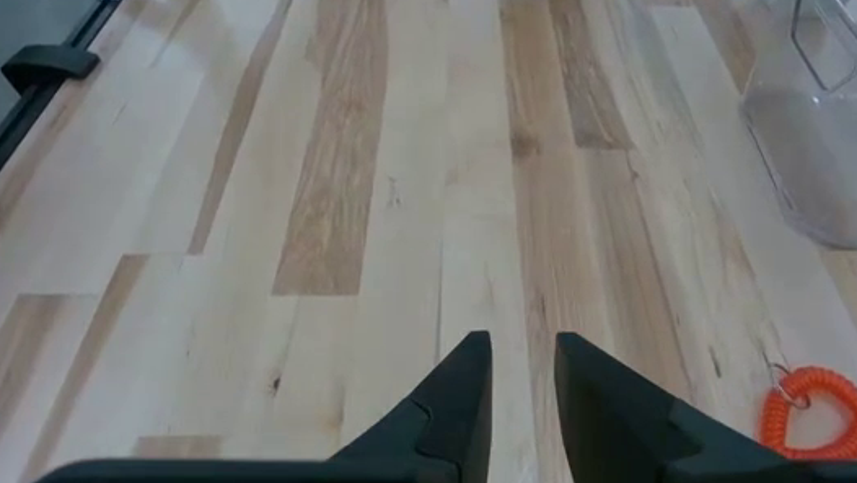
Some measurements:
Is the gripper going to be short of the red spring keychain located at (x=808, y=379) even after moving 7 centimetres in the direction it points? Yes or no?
yes
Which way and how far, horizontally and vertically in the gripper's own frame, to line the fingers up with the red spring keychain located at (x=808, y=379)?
150 millimetres to the right; 86 millimetres down
